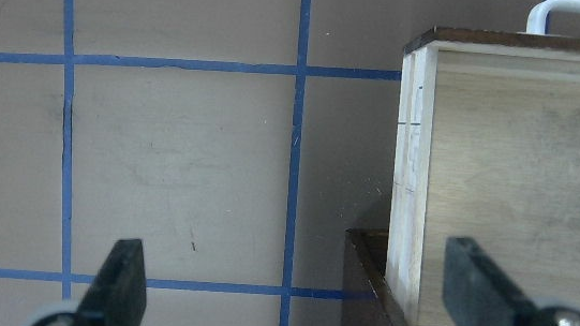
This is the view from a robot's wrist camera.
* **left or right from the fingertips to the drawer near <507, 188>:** right
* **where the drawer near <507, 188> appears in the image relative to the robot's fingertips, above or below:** above
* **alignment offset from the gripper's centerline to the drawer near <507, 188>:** right by 182 mm; down by 62 mm
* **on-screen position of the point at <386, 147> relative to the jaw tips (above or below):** above
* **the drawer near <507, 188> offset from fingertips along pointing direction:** 235 mm
